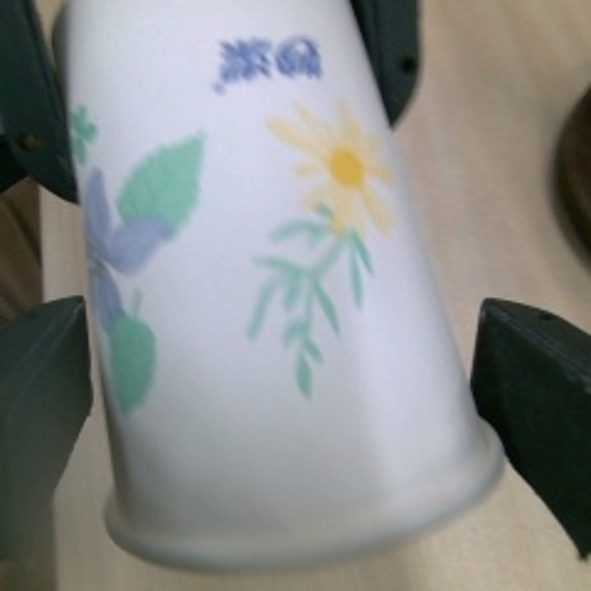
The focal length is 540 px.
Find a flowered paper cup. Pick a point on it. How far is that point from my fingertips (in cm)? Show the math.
Where the fingertips would meet: at (275, 326), depth ≈ 11.2 cm
Flowered paper cup: at (304, 444), depth ≈ 5.4 cm
Forward = object depth − fingertip depth = 5.4 − 11.2 = -5.8 cm
Right of the fingertips ≈ -0.2 cm
Down from the fingertips ≈ 0.9 cm
Total distance = √(forward² + right² + down²) = √((-5.8)² + (-0.2)² + 0.9²) = 5.9 cm
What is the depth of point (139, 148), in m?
0.06
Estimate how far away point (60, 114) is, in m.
0.07
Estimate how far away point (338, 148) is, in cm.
6.5
